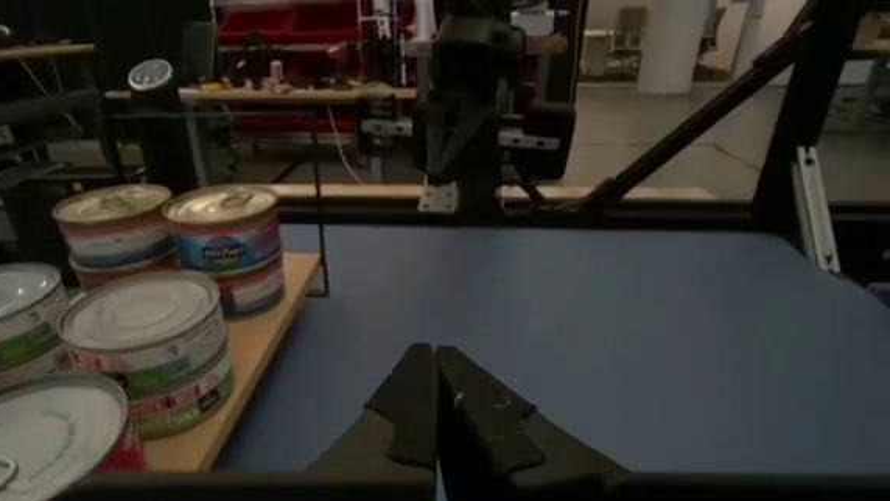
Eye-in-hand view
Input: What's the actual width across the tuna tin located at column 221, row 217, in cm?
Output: approximately 7.5 centimetres
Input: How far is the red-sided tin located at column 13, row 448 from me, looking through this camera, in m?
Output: approximately 0.198 metres
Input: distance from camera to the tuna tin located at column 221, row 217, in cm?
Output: approximately 36.3 centimetres
